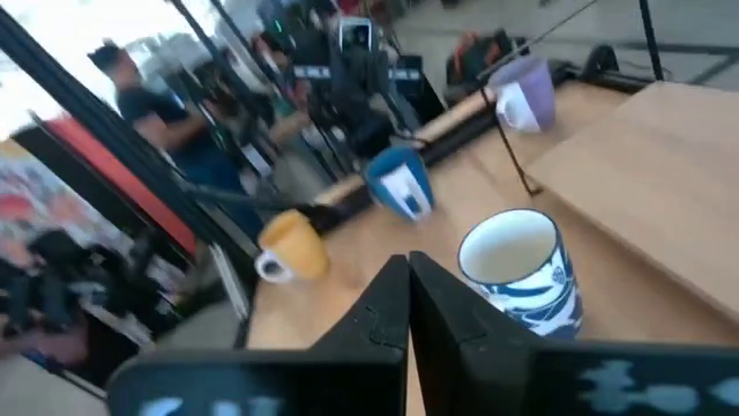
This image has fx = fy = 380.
Prompt: What's the approach-axis offset to the white-and-blue mug located at (512, 258) from the fingertips?
Response: 19.1 centimetres

Prompt: Give the horizontal offset in the image from the fingertips to the white-and-blue mug located at (512, 258).
Response: right by 11.2 centimetres

